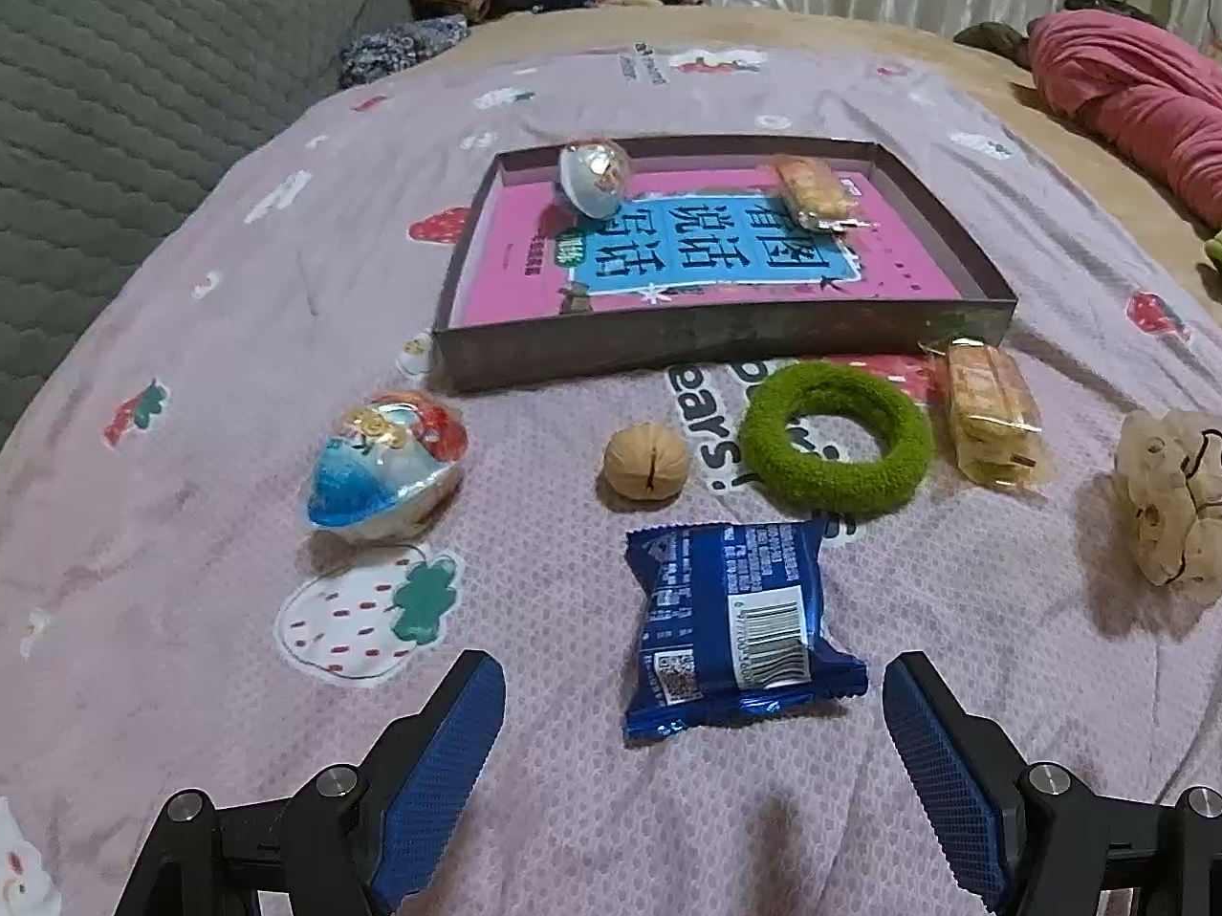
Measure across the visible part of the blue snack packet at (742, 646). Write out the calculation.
True size ≈ 6.1 cm
Endpoints: (735, 525), (747, 716)
Apparent size = √((747 - 735)² + (716 - 525)²) = 191 px
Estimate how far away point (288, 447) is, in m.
0.23
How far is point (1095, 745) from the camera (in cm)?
15.9
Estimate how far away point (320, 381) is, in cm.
26.4
